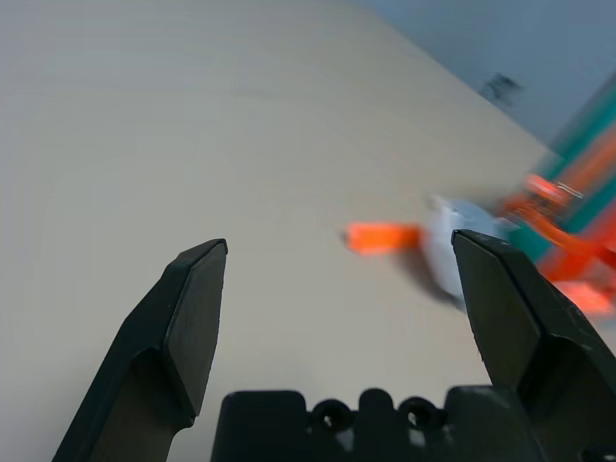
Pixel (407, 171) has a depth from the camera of 55 centimetres.
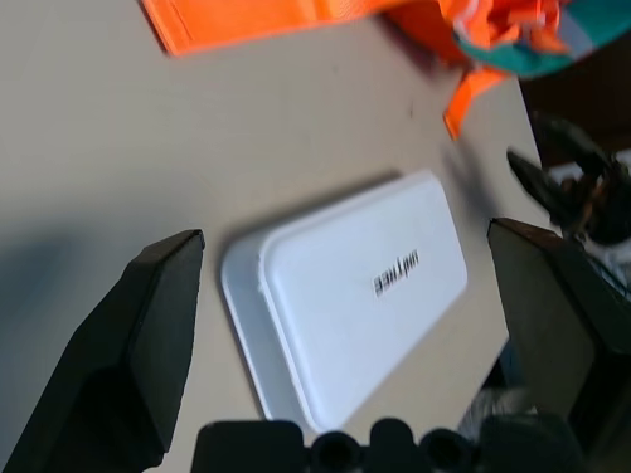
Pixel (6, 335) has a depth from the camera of 14 centimetres.
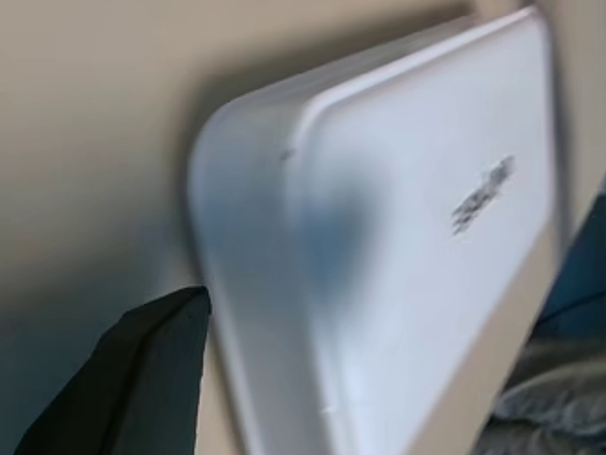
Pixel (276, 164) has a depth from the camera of 13 centimetres.
